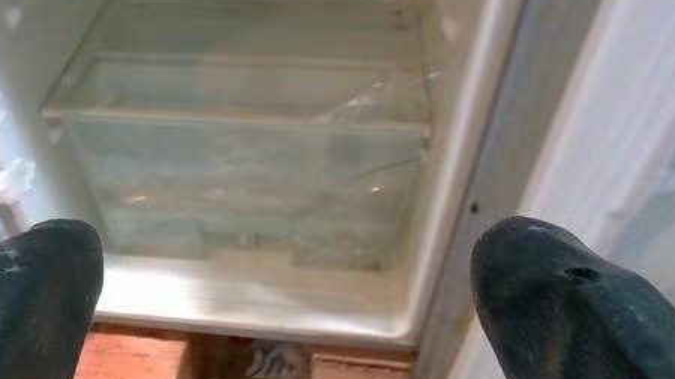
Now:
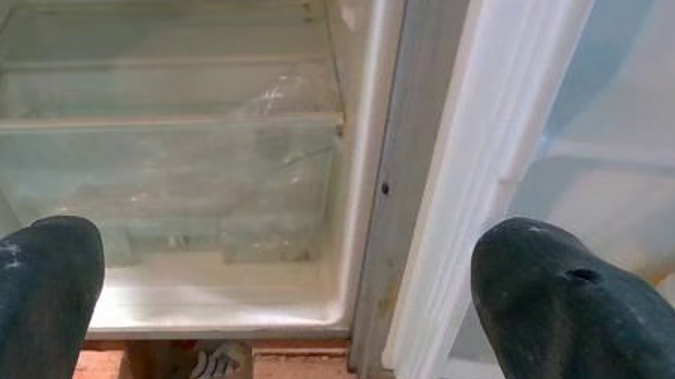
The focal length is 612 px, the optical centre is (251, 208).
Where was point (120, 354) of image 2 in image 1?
[182, 345]
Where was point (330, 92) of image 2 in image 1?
[419, 103]
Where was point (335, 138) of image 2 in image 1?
[420, 150]
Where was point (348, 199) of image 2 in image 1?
[429, 214]
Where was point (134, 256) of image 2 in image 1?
[204, 251]
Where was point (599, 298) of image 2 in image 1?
on the gripper
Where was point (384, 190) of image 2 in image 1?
[473, 209]
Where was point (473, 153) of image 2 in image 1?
[579, 181]
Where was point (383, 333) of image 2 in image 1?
[452, 353]
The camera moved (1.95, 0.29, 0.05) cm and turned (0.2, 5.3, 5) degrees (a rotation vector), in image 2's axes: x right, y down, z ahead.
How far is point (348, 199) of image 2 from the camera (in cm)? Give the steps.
Same point in image 1: (429, 214)
Lens distortion: small
With the camera's turn undone = (429, 214) rotated by (-0.2, -5.3, -5) degrees = (369, 203)
Shift in x = 369 - 348 = 21 px
Pixels from centre = 369 - 251 = 118 px
Depth = (focal length * move right - pixels from centre * move ahead) / shift = (612 * 1.95 - 118 * 0.05) / 21 = (1193.4 - 5.9) / 21 = 1187.5 / 21 = 56.5 cm
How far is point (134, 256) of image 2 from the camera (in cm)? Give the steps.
Same point in image 1: (204, 251)
Lens distortion: small
With the camera's turn undone = (204, 251) rotated by (-0.2, -5.3, -5) degrees = (151, 260)
Shift in x = 151 - 134 = 17 px
Pixels from centre = 151 - 251 = -100 px
Depth = (focal length * move right - pixels from centre * move ahead) / shift = (612 * 1.95 - (-100) * 0.05) / 17 = (1193.4 - (-5)) / 17 = 1198.4 / 17 = 70.5 cm
